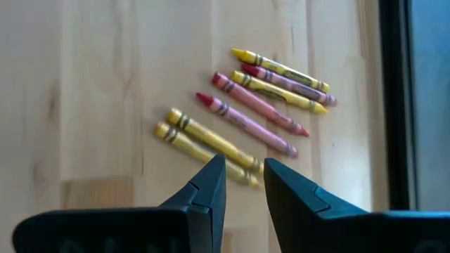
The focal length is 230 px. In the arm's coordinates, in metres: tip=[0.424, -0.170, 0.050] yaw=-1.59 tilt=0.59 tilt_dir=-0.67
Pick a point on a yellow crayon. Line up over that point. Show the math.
Yellow crayon: at (211, 144)
Where the gripper would land: (214, 160)
Error right in the picture: about -0.003 m
Error up in the picture: about 0.012 m
Picture right, in the arm's axes = (cos(yaw), sin(yaw)) = (cos(-1.59), sin(-1.59)) = (-0.019, -1.000)
Picture up, in the arm's axes = (-sin(yaw), cos(yaw)) = (1.000, -0.019)
Move = error right * picture right + error up * picture up = -0.003 * (-0.019, -1.000) + 0.012 * (1.000, -0.019) = (0.012, 0.003) m
Goal = tip + move = (0.424, -0.170) + (0.012, 0.003) = (0.436, -0.167) m
Length of the move = sqrt(0.012^2 + 0.003^2) = 0.012 m
Lined up to begin with (within 0.02 m)? 0.012 < 0.02, so yes
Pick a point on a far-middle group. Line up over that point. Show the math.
Far-middle group: at (259, 101)
Where the gripper would land: (214, 160)
Error right in the picture: about 0.031 m
Error up in the picture: about 0.044 m
Picture right, in the arm's axes = (cos(yaw), sin(yaw)) = (cos(-1.59), sin(-1.59)) = (-0.019, -1.000)
Picture up, in the arm's axes = (-sin(yaw), cos(yaw)) = (1.000, -0.019)
Move = error right * picture right + error up * picture up = 0.031 * (-0.019, -1.000) + 0.044 * (1.000, -0.019) = (0.043, -0.032) m
Goal = tip + move = (0.424, -0.170) + (0.043, -0.032) = (0.467, -0.202) m
Length of the move = sqrt(0.043^2 + (-0.032)^2) = 0.054 m
Lined up to begin with (within 0.02 m)? 0.054 >= 0.02, so no
